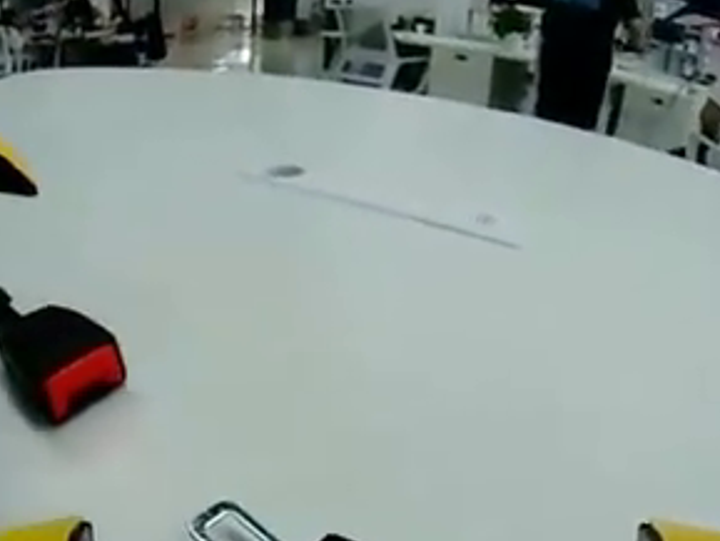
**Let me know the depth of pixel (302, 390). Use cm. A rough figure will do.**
Its depth is about 28cm.

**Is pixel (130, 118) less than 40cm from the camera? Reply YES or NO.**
NO.

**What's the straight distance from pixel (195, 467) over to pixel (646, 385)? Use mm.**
265mm or so.

